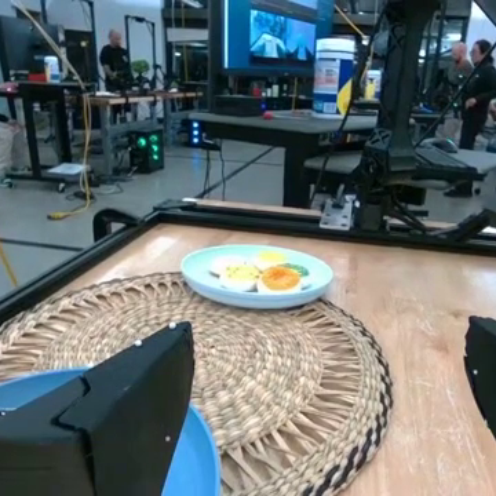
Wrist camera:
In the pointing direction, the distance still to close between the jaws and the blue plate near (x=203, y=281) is 37 cm.
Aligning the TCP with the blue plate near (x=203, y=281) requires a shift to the left.
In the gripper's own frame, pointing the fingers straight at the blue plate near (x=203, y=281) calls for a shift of 10 cm to the left and 15 cm down.
